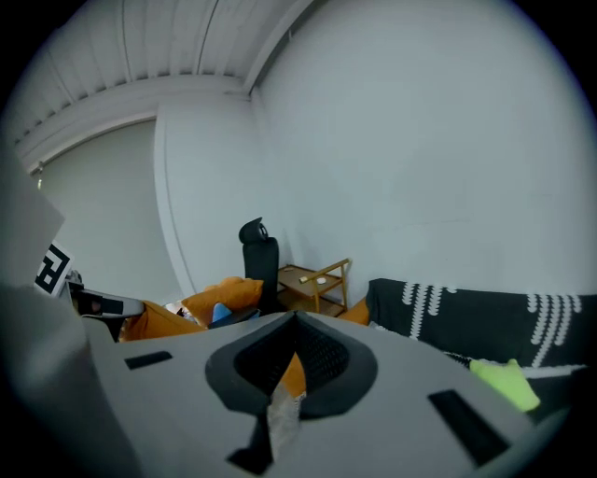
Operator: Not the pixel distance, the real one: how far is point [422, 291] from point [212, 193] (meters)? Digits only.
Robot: 1.498
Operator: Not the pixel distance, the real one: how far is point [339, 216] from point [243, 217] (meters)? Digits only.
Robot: 0.783
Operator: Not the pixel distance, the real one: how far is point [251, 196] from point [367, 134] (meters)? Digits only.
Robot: 0.994
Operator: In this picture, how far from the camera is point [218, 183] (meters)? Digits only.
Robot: 1.036
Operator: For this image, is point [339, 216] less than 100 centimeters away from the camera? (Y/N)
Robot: Y
